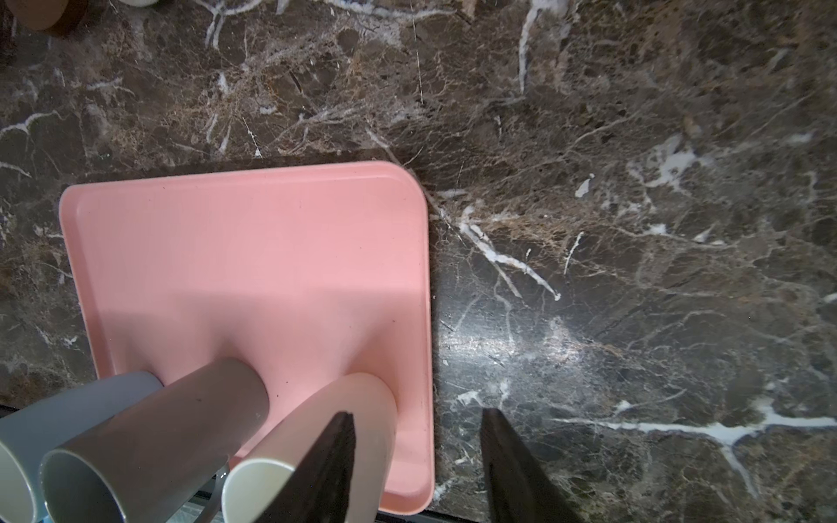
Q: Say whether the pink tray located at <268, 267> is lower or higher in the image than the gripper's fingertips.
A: higher
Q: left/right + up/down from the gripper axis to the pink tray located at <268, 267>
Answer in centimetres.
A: 12.6 centimetres to the left, 3.2 centimetres down
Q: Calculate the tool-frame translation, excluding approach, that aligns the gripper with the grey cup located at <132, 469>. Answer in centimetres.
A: 17.4 centimetres to the left, 10.1 centimetres down
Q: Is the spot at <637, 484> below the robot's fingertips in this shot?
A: yes
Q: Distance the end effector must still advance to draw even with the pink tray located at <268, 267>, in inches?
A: ~6.4 inches
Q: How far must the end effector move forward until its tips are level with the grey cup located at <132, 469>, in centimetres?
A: ~4.6 centimetres
